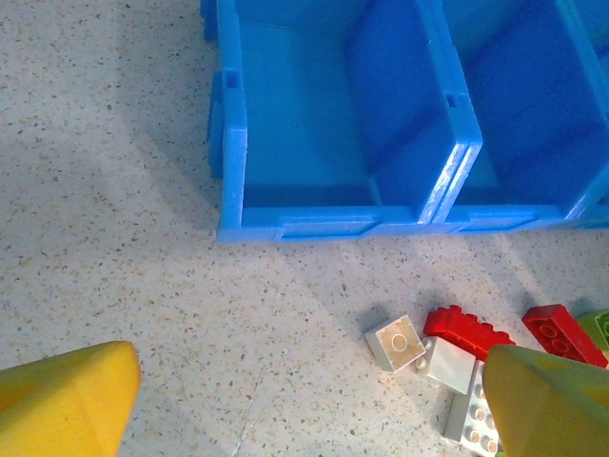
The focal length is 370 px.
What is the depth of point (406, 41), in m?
0.276
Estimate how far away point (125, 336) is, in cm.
24.3
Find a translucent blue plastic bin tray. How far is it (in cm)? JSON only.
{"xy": [343, 130], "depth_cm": 34.5}
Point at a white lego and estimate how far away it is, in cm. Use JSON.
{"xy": [447, 364], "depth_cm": 28.9}
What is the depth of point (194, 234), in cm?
27.7
